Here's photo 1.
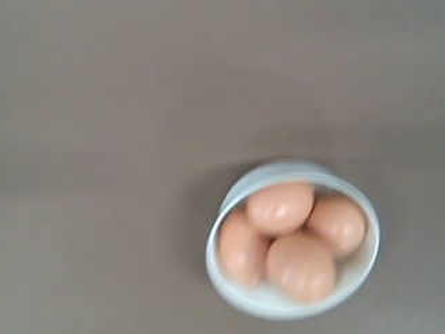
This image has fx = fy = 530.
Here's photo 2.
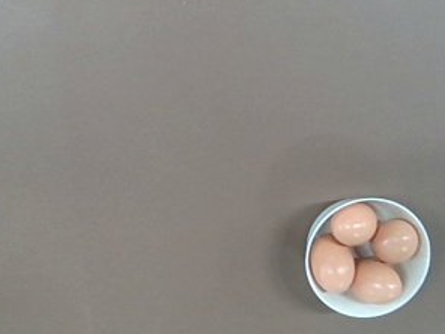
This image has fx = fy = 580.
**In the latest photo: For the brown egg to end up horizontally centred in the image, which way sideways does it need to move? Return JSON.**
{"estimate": "left"}

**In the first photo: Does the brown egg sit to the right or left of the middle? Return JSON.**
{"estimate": "right"}

